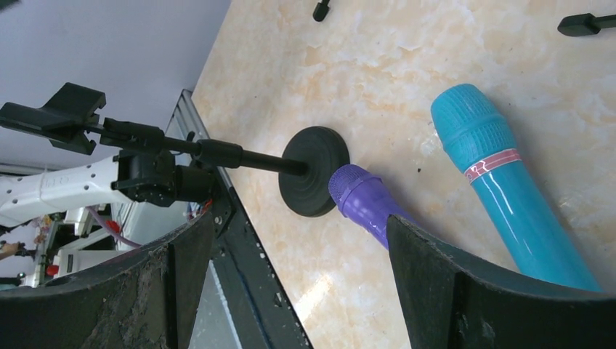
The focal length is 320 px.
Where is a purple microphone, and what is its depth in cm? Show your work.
Position in the image: (360, 194)
Edges: (351, 220), (386, 187)
Apparent span = √((386 - 351)² + (220 - 187)²) = 48 px
Physical span ≈ 4.3 cm
Distance from the camera = focal length · physical span / apparent span = 320 · 4.3 / 48 = 28.7 cm
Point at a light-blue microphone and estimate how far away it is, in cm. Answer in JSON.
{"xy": [476, 134], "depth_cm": 21.4}
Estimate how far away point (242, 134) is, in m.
0.529
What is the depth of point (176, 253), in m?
0.103
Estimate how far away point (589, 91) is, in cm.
20.6
